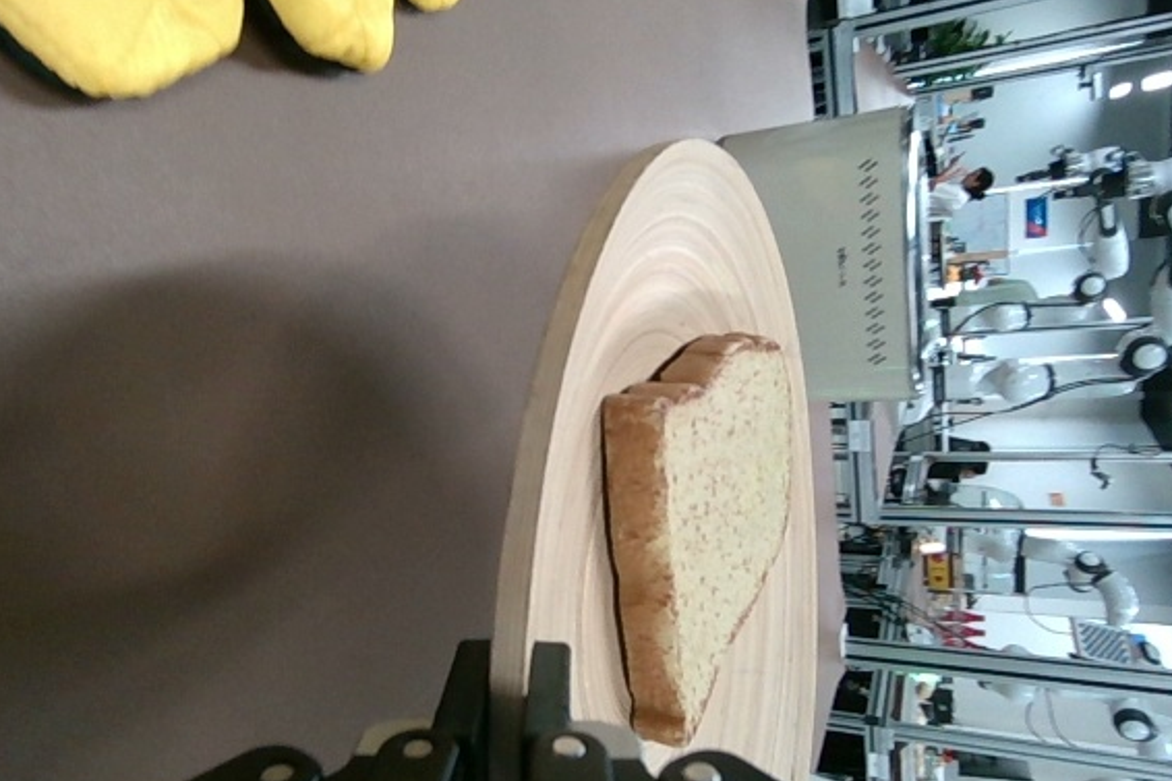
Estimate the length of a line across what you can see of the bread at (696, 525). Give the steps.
True span ≈ 11.4 cm
Edge pixels: (696, 340), (696, 732)
Span in pixels = 732 - 340 = 392 px
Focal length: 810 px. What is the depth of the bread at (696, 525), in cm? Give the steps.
Distance from the camera = focal length × true span / span in pixels = 810 × 11.4 / 392 = 23.6 cm
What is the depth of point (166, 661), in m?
0.230
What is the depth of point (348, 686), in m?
0.299
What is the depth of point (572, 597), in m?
0.190
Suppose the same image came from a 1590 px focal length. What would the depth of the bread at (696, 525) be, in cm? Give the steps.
Distance from the camera = focal length × true span / span in pixels = 1590 × 11.4 / 392 = 46.2 cm
